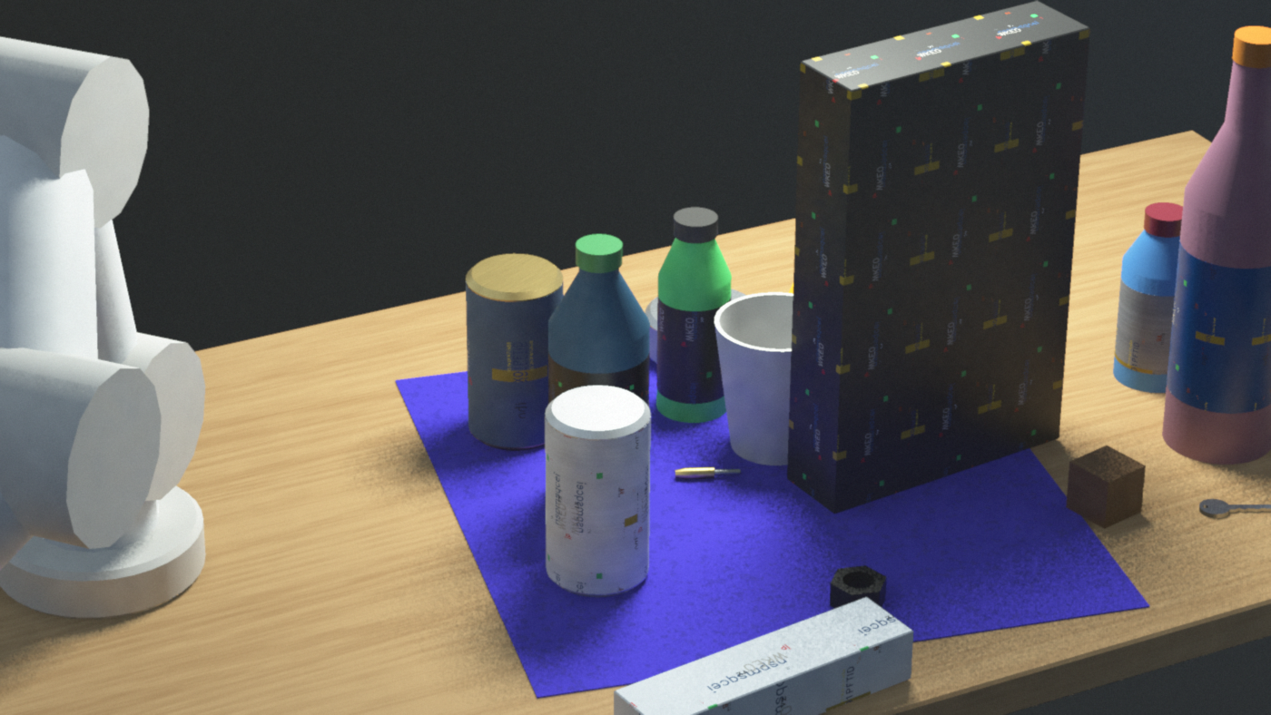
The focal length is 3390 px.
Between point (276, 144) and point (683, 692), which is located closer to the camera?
point (683, 692)

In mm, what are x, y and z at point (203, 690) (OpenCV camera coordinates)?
(-263, 203, 2063)

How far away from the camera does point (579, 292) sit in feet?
7.15

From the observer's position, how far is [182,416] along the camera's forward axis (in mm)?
2133

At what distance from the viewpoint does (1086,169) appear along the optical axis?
2.73 m

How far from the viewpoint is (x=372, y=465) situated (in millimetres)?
2305

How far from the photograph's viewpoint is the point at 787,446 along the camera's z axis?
2.30m

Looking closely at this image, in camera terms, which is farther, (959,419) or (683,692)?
(959,419)

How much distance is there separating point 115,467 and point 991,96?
0.65 meters

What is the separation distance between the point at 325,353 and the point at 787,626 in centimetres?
48.2

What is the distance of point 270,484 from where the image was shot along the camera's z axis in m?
2.28

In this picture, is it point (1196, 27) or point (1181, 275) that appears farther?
point (1196, 27)

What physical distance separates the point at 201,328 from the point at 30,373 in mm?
2559

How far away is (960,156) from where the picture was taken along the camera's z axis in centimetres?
217.9

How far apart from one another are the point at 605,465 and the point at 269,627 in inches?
9.28

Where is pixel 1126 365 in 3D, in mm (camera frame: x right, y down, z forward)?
(348, 5, 2405)

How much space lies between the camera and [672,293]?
2.32 meters
